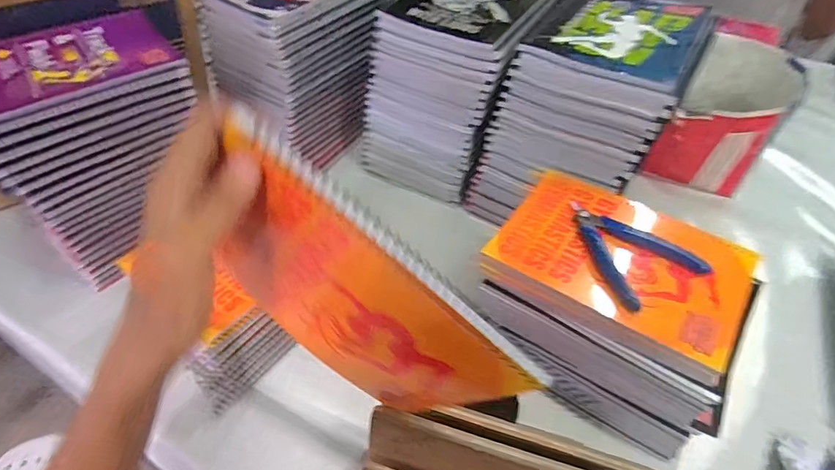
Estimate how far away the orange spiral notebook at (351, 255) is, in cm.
27.4
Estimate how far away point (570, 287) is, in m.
0.414
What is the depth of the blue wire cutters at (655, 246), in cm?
41.7
